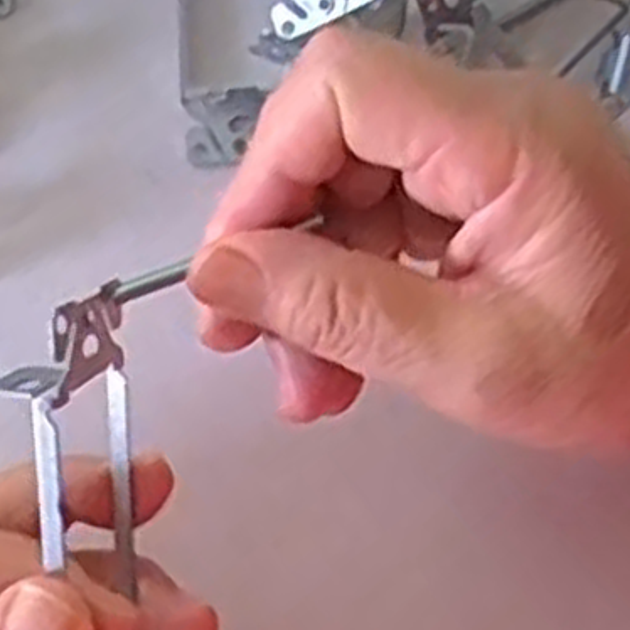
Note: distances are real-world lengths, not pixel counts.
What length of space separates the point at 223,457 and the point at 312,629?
52mm

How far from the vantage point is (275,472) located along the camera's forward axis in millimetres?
351

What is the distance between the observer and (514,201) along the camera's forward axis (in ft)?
0.845

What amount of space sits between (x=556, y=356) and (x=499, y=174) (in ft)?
0.132

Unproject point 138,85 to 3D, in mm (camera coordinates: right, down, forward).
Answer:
(-53, -70, 370)

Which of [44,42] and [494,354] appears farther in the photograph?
[44,42]

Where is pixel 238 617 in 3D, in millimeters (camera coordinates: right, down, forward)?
(-21, 83, 343)

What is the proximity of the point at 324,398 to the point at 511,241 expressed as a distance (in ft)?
0.204

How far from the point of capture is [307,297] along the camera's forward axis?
0.863 feet

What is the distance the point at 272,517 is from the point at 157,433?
0.040 meters

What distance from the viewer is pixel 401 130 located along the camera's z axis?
0.832ft

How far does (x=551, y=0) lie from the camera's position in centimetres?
37.3

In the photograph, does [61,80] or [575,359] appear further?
[61,80]

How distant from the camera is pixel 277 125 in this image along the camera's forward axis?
0.856 ft

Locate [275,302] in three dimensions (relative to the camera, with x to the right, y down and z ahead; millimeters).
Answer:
(-9, -3, 265)

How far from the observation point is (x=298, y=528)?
1.144ft

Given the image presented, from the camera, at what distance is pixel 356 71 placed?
253mm

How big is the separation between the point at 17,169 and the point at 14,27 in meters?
0.045

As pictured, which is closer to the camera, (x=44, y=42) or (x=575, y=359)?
(x=575, y=359)

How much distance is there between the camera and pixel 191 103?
14.51 inches

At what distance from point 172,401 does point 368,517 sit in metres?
0.063
